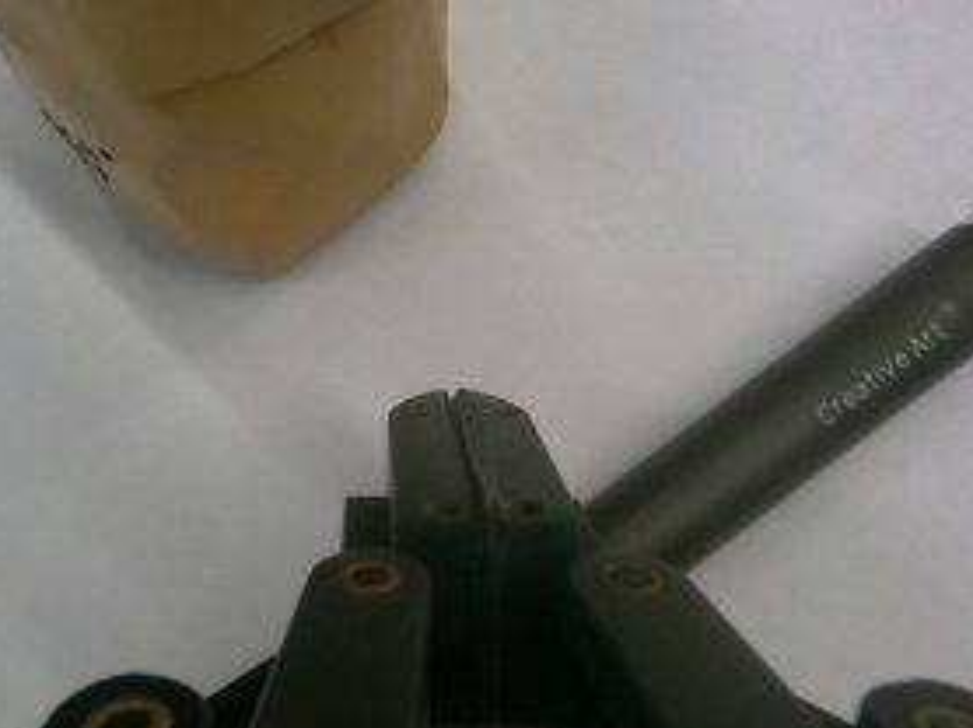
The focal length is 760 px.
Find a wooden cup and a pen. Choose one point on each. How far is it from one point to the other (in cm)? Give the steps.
Wooden cup: pixel (239, 120), depth: about 10.3 cm
Pen: pixel (831, 383), depth: about 12.0 cm
Difference across the image: about 9.7 cm
Depth difference = 12.0 - 10.3 = 1.7 cm
Distance = sqrt(difference across the image^2 + depth difference^2) = sqrt(9.7^2 + 1.7^2) = 9.8 cm
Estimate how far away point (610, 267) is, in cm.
14.6
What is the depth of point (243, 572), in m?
0.139
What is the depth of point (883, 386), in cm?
11.9
